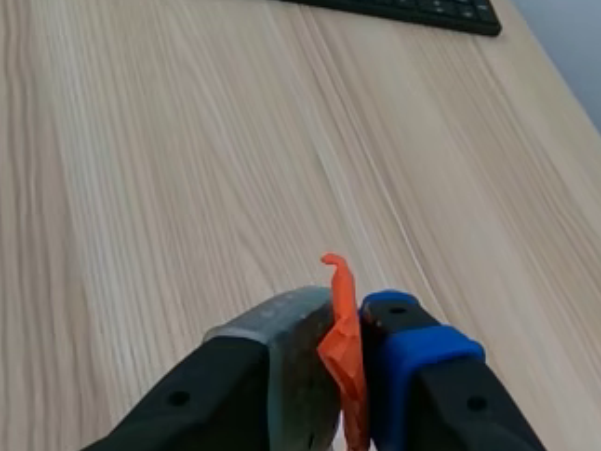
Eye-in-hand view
<question>What distance separates the spot at (436, 71) from the camera? Give it in m. Digits only.</question>
<answer>0.536</answer>
<question>What depth does the camera see the spot at (58, 58) at? Give it in m. Digits only.</question>
<answer>0.424</answer>
<question>Report the depth value at the spot at (443, 38). Give it in m. Digits only.</question>
<answer>0.570</answer>
<question>Report the depth value at the spot at (211, 94). Give it in m. Digits only.</question>
<answer>0.443</answer>
<question>how far behind the spot at (79, 328), depth-wise, is the spot at (531, 323)? Give it in m. Digits only.</question>
<answer>0.080</answer>
<question>Depth of the spot at (276, 110) from the viewer? Give it in m. Digits only.</question>
<answer>0.452</answer>
